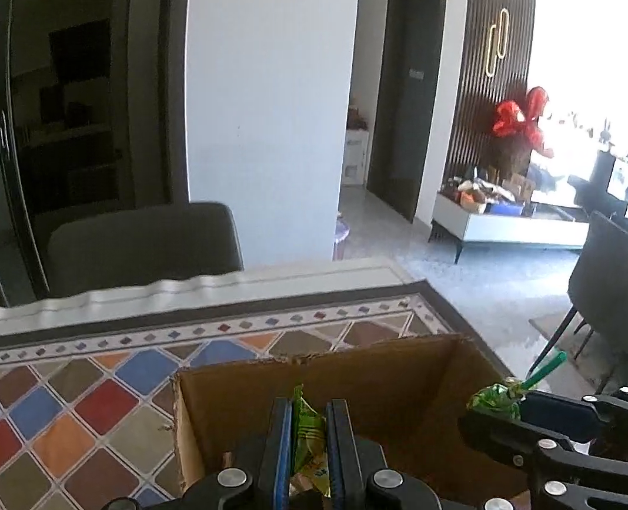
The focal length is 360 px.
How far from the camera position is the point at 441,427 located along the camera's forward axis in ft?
0.995

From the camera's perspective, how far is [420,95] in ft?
9.013

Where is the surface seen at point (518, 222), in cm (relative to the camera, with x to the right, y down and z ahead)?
(149.1, -29.4, 235.2)

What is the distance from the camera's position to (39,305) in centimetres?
50.7

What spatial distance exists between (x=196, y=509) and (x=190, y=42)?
4.262 feet

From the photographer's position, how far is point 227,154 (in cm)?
126.0

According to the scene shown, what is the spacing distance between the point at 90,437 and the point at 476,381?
0.398m

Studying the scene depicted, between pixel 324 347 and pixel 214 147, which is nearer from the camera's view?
pixel 324 347

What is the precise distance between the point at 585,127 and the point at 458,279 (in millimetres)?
2136

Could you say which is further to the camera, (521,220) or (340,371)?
(521,220)

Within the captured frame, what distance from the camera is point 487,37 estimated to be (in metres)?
1.974

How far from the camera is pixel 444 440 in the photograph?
0.298m

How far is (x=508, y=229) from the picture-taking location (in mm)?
2344

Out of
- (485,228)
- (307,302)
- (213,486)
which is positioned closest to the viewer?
(213,486)

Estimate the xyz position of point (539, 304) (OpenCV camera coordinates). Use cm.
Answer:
(147.7, 26.1, 202.6)

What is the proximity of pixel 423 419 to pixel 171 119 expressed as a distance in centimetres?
118.6

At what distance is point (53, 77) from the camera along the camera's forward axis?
2382 mm

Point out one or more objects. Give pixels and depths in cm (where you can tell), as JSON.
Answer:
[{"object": "checked cloth", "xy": [19, 448], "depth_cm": 26.8}, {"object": "green snack packet", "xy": [309, 436]}]
